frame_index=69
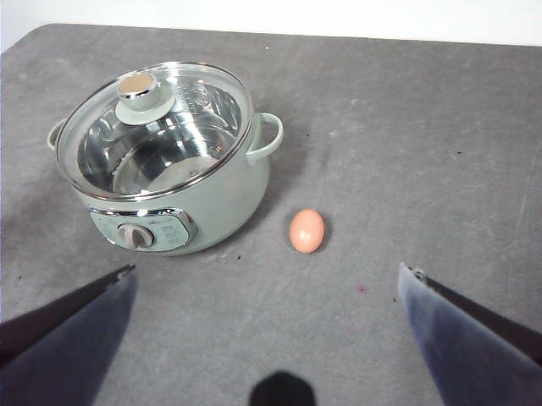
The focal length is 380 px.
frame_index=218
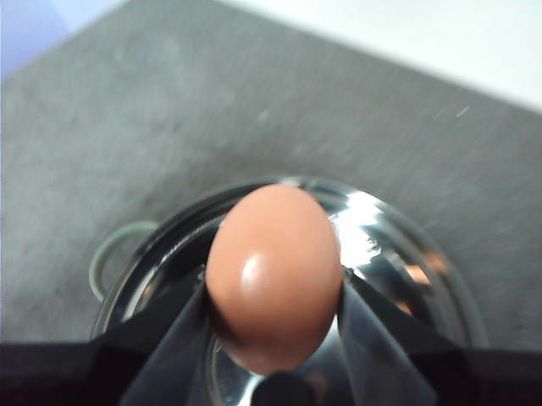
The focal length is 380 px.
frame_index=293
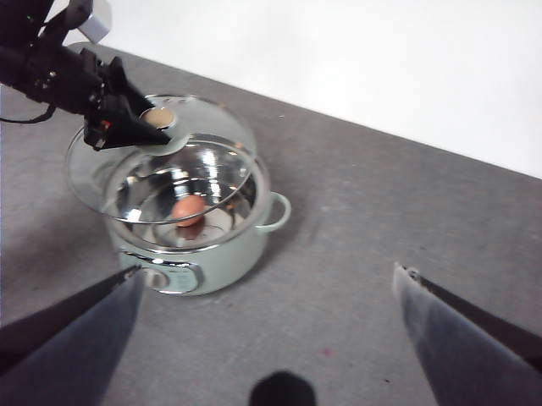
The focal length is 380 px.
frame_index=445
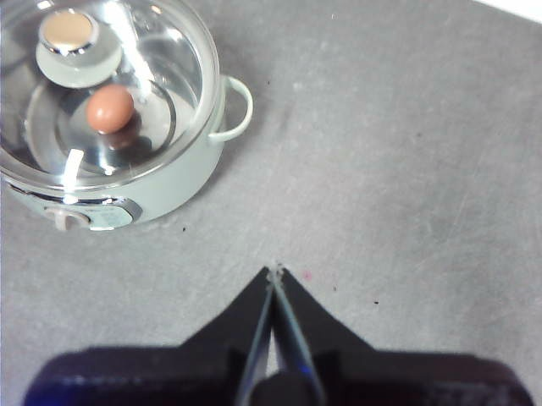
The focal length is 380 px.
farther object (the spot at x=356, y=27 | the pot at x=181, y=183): spot at x=356, y=27
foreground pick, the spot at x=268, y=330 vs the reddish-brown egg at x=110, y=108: spot at x=268, y=330
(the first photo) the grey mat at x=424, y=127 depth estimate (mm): 582
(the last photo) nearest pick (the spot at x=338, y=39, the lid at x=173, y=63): lid at x=173, y=63
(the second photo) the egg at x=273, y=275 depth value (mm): 101
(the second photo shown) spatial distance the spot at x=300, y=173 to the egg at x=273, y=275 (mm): 358
